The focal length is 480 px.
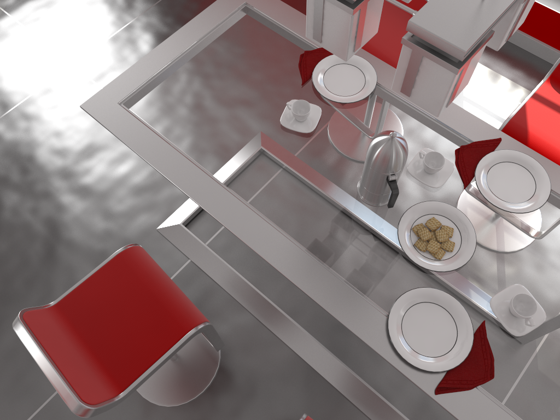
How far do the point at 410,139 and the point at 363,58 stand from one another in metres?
0.34

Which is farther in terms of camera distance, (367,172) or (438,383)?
(367,172)

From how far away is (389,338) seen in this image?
4.07 ft

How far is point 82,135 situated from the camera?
2.78 metres

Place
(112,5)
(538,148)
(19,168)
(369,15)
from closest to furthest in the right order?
1. (369,15)
2. (538,148)
3. (19,168)
4. (112,5)

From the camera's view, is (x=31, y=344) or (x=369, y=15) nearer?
(x=369, y=15)

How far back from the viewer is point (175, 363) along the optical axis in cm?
219

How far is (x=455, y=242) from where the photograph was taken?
1.35 metres

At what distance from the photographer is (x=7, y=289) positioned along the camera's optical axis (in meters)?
2.38

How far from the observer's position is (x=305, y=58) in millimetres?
1668

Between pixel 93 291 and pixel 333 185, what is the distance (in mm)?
854

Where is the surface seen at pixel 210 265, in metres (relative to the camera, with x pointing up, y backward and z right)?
(-0.27, -2.38, -0.34)

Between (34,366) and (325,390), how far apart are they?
4.34 ft

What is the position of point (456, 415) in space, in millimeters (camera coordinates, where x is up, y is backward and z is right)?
(-489, -1155, 420)

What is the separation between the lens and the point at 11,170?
2.69 metres

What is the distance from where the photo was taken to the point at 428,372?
120 centimetres

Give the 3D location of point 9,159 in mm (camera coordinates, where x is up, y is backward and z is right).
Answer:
(281, -2722, -1521)

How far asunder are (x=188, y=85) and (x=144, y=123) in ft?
0.67

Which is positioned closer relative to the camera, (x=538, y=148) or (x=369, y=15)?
(x=369, y=15)

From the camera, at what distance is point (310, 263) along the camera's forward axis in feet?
4.39

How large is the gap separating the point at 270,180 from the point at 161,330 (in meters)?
0.58

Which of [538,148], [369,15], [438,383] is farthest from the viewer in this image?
[538,148]

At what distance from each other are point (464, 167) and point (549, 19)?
1.89 metres
